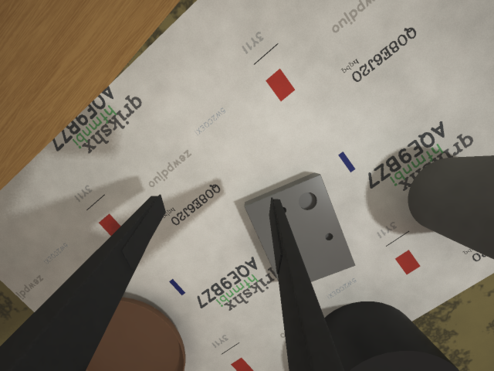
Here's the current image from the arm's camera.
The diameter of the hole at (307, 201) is 0.6 inches.
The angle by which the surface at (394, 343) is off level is 90°.
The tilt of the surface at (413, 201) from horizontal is 86°.
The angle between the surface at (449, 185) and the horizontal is 87°.
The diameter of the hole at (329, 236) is 0.3 inches.
